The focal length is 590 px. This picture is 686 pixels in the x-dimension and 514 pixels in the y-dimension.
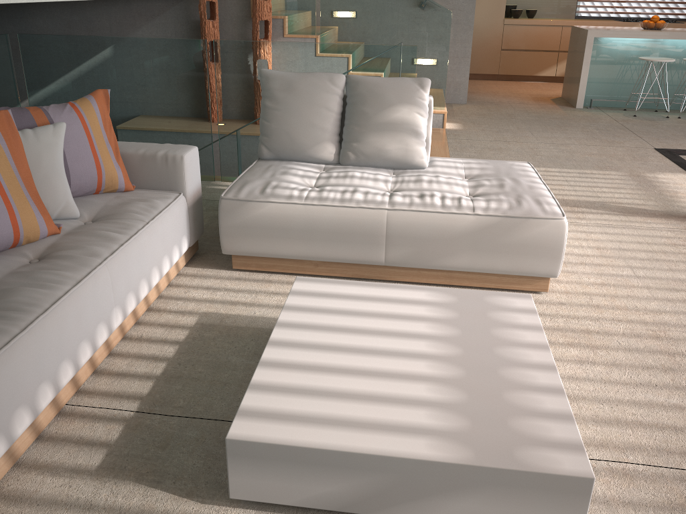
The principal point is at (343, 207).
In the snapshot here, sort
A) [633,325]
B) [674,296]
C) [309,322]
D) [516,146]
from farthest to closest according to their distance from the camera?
[516,146]
[674,296]
[633,325]
[309,322]

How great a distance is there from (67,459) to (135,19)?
201 inches

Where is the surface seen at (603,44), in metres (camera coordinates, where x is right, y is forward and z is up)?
(3.05, 6.93, 1.91)

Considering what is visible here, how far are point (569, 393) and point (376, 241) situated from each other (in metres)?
1.03

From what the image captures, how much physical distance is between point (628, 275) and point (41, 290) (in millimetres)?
2604

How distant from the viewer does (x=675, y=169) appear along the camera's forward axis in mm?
4702

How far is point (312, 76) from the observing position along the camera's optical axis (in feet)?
10.6

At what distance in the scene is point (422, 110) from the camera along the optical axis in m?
3.18

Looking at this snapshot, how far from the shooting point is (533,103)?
731 cm

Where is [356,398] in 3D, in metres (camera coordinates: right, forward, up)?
(0.04, 1.65, -0.53)

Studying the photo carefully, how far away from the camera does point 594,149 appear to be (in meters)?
5.25

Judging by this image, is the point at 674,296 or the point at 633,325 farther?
the point at 674,296

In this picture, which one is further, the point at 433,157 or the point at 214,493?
the point at 433,157

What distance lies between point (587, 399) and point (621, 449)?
235 mm

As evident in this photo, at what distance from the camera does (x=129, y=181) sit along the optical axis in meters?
2.75

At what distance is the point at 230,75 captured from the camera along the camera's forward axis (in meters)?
3.94

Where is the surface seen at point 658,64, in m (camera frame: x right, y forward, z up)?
(3.70, 6.93, 1.67)

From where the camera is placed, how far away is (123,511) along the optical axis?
62.2 inches

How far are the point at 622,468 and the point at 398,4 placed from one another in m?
4.76

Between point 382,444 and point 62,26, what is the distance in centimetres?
598

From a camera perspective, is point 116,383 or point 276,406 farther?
point 116,383

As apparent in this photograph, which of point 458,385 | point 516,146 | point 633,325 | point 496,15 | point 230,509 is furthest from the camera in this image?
point 496,15

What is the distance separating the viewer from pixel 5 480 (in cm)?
167
